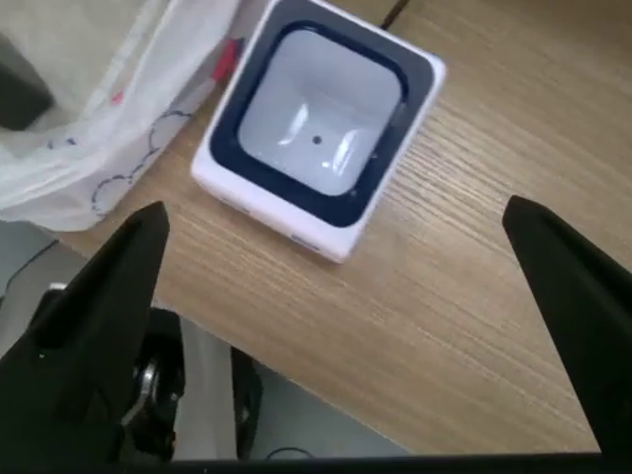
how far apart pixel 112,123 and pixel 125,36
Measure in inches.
Just about 3.2 inches.

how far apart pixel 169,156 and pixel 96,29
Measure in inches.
Just about 3.8 inches.

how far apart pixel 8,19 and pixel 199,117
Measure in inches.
Just about 5.8 inches.

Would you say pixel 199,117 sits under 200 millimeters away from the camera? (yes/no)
No

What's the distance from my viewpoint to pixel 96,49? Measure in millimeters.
I'd say 280 millimeters.

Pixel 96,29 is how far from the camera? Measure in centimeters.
It's about 28.1 centimeters away.

